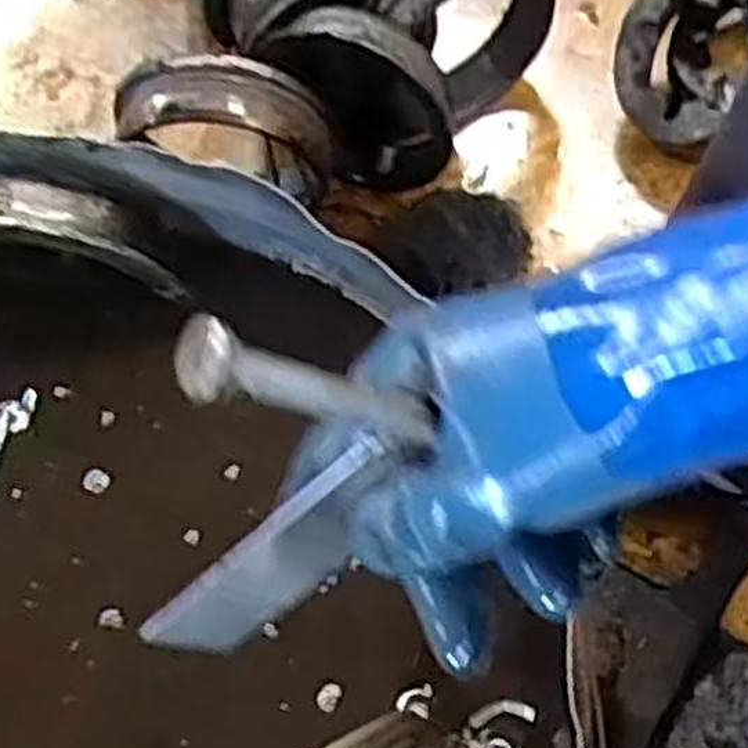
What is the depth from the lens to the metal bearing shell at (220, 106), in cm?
94.6
